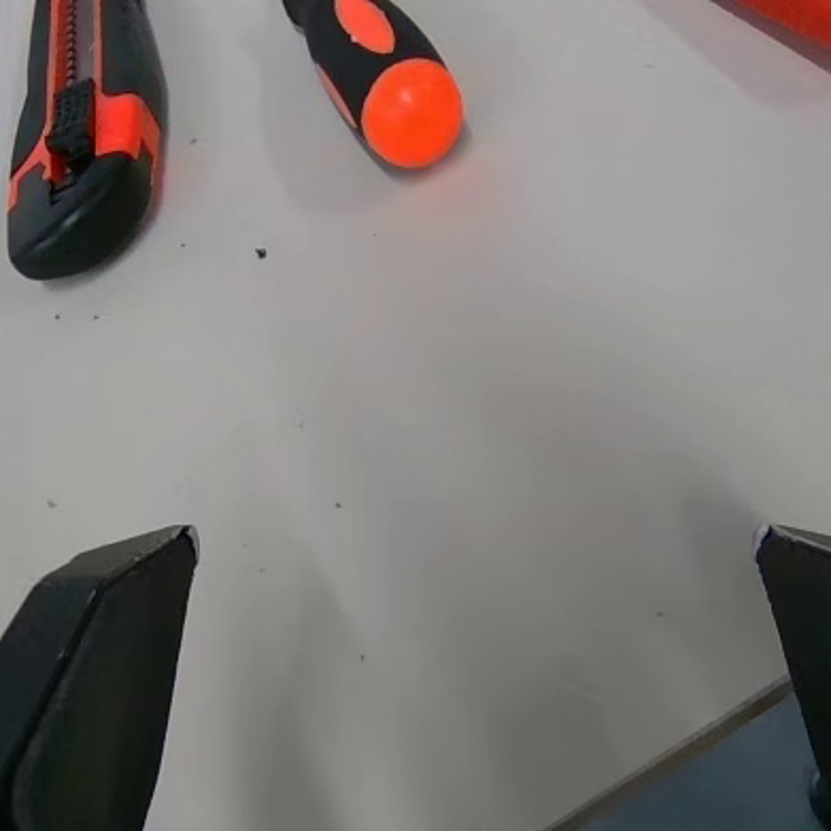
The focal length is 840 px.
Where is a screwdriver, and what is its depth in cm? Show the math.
Location: (383, 75)
Opposite edges: (331, 99), (425, 37)
Span in pixels = √((425 − 331)² + (99 − 37)²) = 113 px
Real span ≈ 2.3 cm
Distance = focal length × real span / span in pixels = 840 × 2.3 / 113 = 17.1 cm
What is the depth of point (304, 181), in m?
0.18
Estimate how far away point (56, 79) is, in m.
0.21
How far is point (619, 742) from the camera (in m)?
0.12
